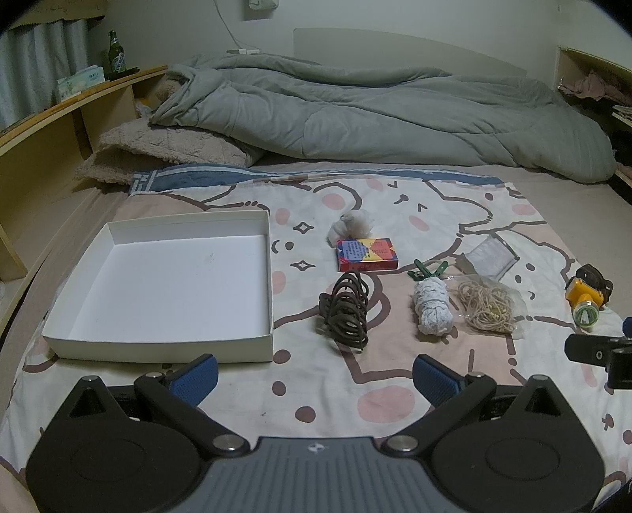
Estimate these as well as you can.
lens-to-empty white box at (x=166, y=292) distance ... 40.6 centimeters
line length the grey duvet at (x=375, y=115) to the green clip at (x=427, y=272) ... 58.8 centimeters
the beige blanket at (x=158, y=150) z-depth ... 59.7 centimeters
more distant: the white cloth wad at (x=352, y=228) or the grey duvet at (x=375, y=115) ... The grey duvet
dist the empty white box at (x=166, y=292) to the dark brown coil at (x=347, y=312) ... 26.9 centimeters
